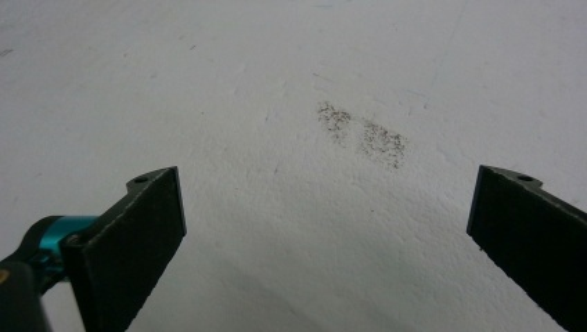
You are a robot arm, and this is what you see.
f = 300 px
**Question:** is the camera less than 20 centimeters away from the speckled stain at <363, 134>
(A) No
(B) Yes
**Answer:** (B) Yes

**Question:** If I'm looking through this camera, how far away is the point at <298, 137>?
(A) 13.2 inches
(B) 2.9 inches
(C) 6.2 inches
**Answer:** (C) 6.2 inches

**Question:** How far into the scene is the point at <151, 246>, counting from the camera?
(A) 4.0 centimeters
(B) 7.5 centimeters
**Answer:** (B) 7.5 centimeters

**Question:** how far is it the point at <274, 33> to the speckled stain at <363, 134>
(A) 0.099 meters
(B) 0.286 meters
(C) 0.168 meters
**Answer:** (A) 0.099 meters

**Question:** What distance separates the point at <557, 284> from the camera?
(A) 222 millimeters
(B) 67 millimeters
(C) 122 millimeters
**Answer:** (B) 67 millimeters

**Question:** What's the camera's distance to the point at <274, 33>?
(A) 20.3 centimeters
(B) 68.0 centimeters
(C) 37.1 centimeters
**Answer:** (A) 20.3 centimeters

